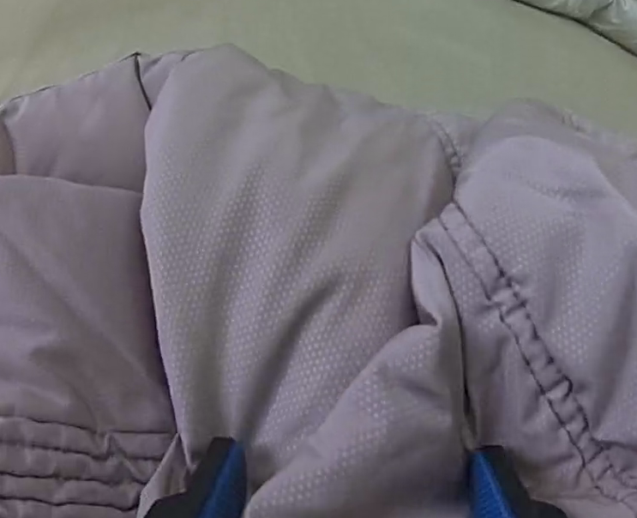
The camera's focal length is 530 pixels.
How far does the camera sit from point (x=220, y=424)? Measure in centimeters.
11.8 cm.
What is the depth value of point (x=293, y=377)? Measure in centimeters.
12.1 cm.
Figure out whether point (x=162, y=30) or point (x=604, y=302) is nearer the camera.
Point (x=604, y=302).
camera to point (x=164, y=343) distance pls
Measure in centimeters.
12.4 cm.
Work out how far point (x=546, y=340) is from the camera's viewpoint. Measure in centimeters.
11.8 cm.
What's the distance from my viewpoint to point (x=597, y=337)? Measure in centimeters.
11.1 cm.
